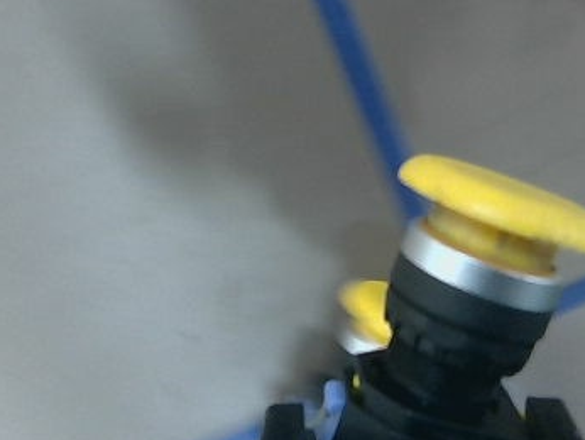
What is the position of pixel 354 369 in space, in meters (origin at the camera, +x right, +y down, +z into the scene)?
(0.012, 0.028, 0.147)

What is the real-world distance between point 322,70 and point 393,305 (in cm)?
12.7

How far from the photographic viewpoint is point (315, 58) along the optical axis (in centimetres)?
25.1

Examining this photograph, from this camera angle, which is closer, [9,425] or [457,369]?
[457,369]

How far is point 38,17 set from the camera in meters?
0.24

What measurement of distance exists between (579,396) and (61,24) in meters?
0.22

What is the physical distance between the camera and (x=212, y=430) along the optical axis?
0.921ft

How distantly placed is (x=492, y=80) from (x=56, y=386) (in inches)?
7.02

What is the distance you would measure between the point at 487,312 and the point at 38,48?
0.570 ft

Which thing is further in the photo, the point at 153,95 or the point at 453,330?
the point at 153,95

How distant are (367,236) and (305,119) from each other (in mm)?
46

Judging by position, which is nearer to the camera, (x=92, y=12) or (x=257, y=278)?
(x=92, y=12)

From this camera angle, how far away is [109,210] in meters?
0.26

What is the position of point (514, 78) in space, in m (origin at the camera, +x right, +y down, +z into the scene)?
(0.075, -0.047, 0.257)

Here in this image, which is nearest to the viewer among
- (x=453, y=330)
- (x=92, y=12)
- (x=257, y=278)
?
(x=453, y=330)

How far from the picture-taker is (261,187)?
260mm

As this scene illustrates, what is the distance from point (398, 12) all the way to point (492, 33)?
33 mm

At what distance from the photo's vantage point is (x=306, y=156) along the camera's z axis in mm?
259

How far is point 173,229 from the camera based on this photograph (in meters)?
0.26

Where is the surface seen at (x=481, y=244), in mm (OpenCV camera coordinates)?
(32, 4, 133)

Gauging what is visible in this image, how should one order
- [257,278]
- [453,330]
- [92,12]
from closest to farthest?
1. [453,330]
2. [92,12]
3. [257,278]

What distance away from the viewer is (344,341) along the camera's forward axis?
0.27 meters

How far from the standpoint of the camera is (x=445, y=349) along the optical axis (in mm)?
135
